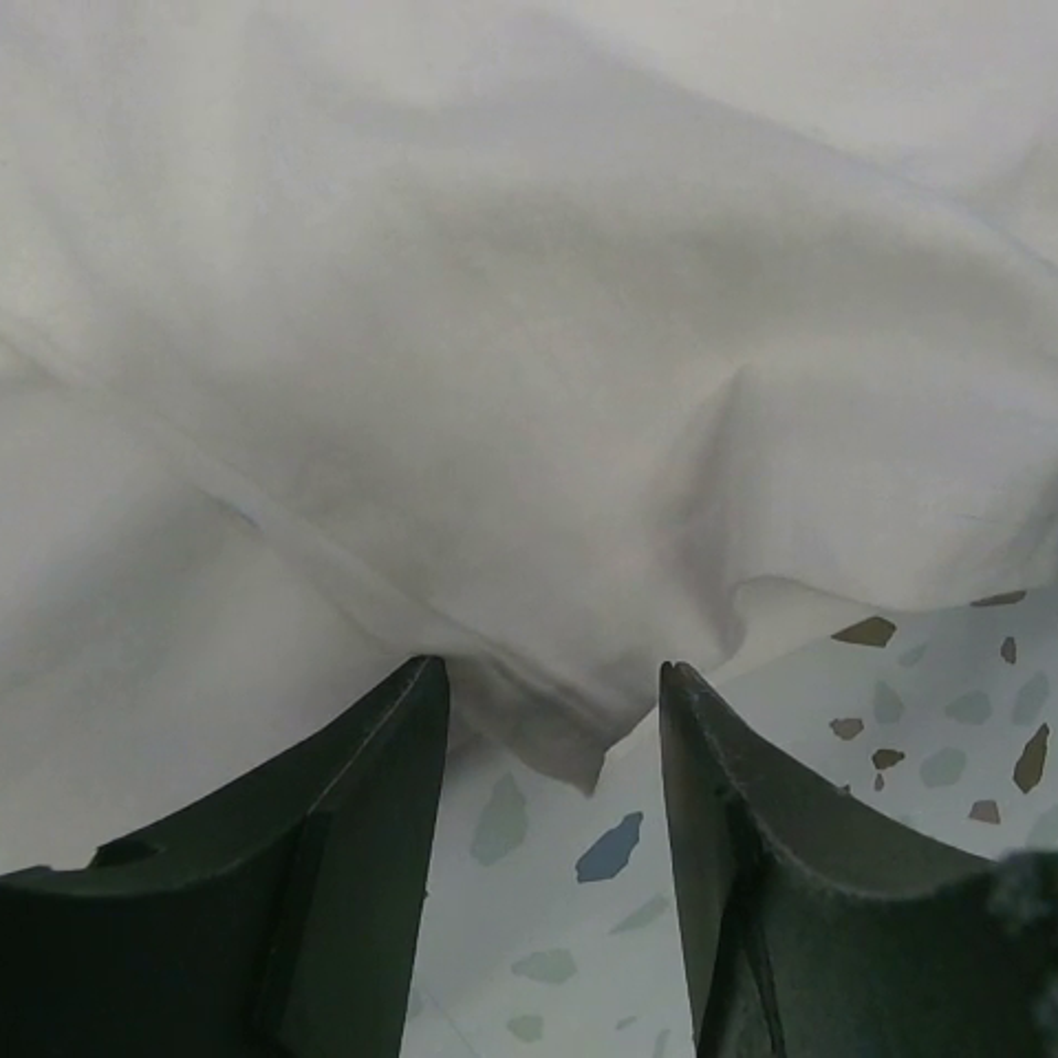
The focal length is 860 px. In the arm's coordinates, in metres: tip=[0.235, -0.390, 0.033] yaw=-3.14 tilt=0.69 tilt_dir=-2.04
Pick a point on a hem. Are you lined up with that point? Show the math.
Hem: pixel (541, 728)
Going straight down, the gripper lands at: (539, 664)
Error right in the picture ≈ 0.002 m
Error up in the picture ≈ -0.015 m
Picture right, in the arm's axes = (cos(yaw), sin(yaw)) = (cos(-3.14), sin(-3.14)) = (-1.000, -0.002)
Picture up, in the arm's axes = (-sin(yaw), cos(yaw)) = (0.002, -1.000)
Move = error right × picture right + error up × picture up = 0.002 × (-1.000, -0.002) + (-0.015) × (0.002, -1.000) = (-0.002, 0.015) m
Goal = tip + move = (0.235, -0.390) + (-0.002, 0.015) = (0.233, -0.375) m
Distance to move = √((-0.002)² + 0.015²) = 0.015 m
Lined up (within 0.02 m)? 0.015 < 0.02, so yes
